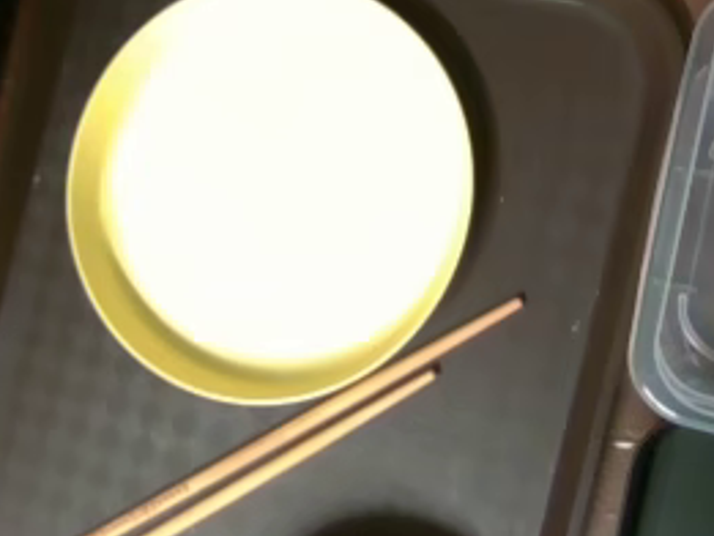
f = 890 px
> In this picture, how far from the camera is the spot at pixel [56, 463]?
roughly 42.5 cm
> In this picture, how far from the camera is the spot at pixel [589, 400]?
roughly 36.0 cm
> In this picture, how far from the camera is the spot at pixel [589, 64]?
roughly 36.6 cm
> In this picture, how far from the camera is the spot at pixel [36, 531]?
roughly 42.6 cm
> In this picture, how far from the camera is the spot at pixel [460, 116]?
roughly 36.4 cm
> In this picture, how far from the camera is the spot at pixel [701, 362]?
roughly 34.5 cm
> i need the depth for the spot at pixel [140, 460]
roughly 41.3 cm
